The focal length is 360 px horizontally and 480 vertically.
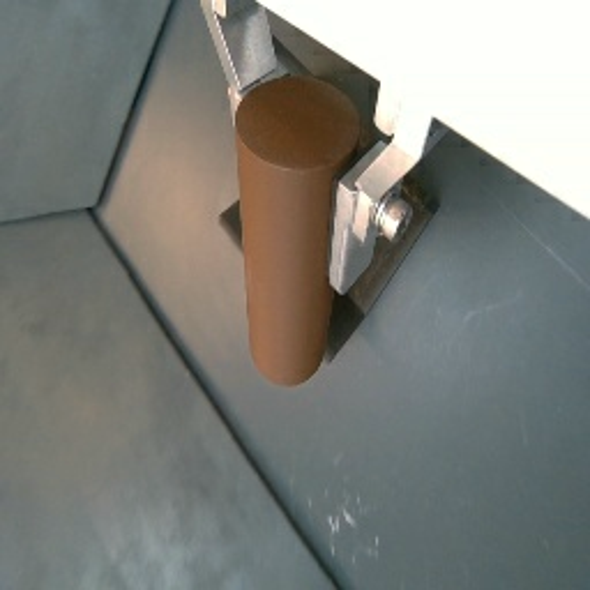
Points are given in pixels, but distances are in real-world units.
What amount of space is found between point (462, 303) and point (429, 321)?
0.023 meters

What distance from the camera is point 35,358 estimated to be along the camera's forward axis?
13.29 inches

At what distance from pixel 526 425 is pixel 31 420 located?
0.397m

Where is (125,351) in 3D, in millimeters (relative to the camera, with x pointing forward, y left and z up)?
(348, 158, -41)

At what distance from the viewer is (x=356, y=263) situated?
0.416 ft

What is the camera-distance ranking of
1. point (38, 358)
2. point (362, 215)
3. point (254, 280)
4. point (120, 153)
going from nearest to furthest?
1. point (362, 215)
2. point (254, 280)
3. point (38, 358)
4. point (120, 153)

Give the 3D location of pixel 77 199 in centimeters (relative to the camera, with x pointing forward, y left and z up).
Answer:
(38.3, 22.6, 7.7)

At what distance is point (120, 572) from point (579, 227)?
37.5 centimetres

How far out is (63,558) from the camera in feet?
0.943

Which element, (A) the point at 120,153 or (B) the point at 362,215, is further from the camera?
(A) the point at 120,153

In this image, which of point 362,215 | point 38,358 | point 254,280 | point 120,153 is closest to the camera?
point 362,215

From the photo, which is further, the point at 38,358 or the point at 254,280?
the point at 38,358

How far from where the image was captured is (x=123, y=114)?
0.354 meters

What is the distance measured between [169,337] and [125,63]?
0.201 metres

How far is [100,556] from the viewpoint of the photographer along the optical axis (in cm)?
29.0

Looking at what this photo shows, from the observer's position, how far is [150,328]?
0.358 meters

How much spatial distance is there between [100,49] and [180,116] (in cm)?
8.5

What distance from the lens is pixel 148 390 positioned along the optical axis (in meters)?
0.337

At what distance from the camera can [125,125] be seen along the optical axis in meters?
0.366

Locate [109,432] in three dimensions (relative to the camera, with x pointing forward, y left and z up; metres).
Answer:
(0.322, 0.161, -0.093)

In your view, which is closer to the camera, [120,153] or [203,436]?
[203,436]

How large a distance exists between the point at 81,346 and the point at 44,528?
0.390 feet

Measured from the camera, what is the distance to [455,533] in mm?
260
